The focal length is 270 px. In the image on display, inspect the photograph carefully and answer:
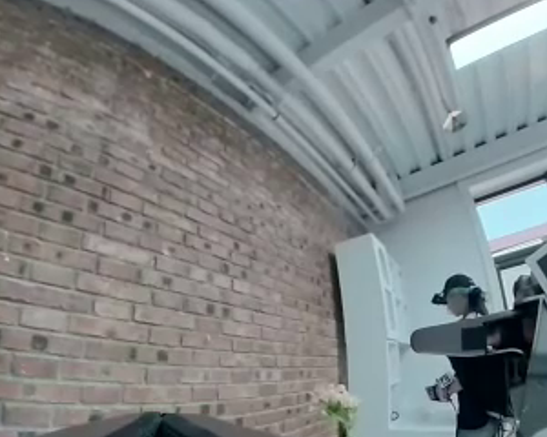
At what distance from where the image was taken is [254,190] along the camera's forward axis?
1499 mm

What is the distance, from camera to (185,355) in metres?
0.76

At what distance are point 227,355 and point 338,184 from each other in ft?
6.40

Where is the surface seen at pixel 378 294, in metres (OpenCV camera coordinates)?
(0.651, 0.429, 1.722)

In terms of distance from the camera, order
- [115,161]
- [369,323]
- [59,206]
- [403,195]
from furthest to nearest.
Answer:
[403,195] → [369,323] → [115,161] → [59,206]

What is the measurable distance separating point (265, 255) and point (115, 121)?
881mm

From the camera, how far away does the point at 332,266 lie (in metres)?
2.07

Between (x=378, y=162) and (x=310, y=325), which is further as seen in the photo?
(x=378, y=162)

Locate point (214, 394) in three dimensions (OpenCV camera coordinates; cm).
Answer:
(-16.0, 58.7, 79.9)

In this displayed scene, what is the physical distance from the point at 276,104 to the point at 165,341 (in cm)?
153.1

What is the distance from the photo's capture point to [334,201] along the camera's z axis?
8.817ft

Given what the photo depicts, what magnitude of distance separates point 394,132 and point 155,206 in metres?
2.43

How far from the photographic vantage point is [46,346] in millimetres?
429

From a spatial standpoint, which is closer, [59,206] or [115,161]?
[59,206]

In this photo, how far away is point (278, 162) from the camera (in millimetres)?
1910

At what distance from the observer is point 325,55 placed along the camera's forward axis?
1708mm

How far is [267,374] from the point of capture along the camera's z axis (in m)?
1.07

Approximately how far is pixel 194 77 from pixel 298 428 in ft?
6.23

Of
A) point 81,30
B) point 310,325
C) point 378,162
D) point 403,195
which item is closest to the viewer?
point 81,30

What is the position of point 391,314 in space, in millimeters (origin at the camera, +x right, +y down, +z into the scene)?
(775, 566, 1777)

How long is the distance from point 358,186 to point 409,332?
1.26 m

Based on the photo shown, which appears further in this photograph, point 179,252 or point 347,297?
point 347,297

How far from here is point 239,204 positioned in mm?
1326
